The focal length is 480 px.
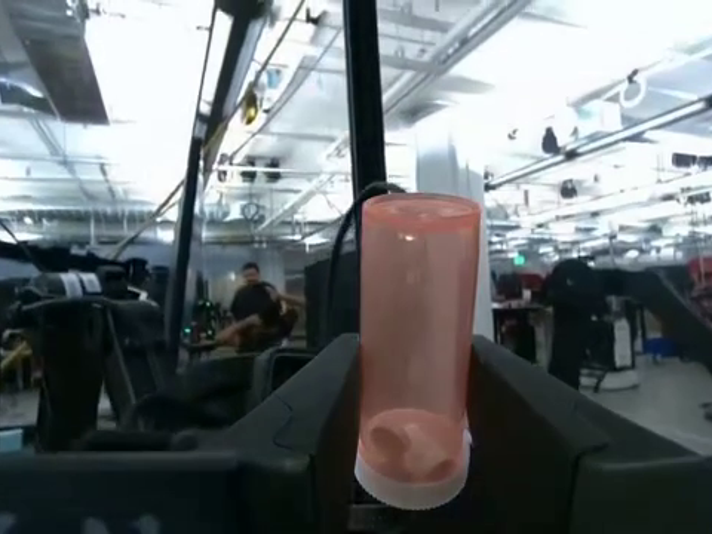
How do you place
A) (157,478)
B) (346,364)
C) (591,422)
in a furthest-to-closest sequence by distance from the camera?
(346,364)
(591,422)
(157,478)

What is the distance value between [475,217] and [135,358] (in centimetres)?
32.7

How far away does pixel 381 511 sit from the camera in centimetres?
19.8

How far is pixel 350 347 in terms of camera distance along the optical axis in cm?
9.7

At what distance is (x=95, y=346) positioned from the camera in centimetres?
36.5

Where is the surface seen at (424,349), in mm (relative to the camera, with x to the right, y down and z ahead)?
(13, 16, 91)

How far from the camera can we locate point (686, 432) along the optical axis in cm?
342.8

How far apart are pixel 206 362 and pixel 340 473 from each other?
0.23 metres

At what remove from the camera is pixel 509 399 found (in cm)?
7.6

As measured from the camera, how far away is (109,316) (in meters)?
0.36

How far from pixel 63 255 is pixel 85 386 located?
0.58 m

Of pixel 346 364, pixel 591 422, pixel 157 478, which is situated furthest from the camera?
pixel 346 364

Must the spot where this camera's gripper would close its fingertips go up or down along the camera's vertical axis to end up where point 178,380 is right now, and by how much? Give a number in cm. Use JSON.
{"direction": "down", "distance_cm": 4.6}

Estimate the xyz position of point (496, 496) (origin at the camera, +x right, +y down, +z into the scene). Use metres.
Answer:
(0.024, 0.040, 0.082)

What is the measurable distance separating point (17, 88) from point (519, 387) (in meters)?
3.90

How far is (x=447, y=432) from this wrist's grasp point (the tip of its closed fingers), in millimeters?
20

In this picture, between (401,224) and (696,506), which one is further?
(401,224)

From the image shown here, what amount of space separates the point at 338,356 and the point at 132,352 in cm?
31.1

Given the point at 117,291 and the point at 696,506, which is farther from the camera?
the point at 117,291

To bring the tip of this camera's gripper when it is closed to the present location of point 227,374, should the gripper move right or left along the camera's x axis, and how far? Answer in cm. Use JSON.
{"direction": "left", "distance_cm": 8.9}

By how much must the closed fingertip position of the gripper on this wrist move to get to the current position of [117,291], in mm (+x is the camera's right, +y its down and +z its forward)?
(-229, 2, 332)

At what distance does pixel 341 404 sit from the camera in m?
0.07

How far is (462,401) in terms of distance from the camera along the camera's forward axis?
0.320ft

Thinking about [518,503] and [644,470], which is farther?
[518,503]

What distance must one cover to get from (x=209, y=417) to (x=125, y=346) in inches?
4.84

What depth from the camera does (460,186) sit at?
145.96 inches

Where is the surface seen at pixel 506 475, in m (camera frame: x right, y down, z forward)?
(0.025, 0.034, 0.077)
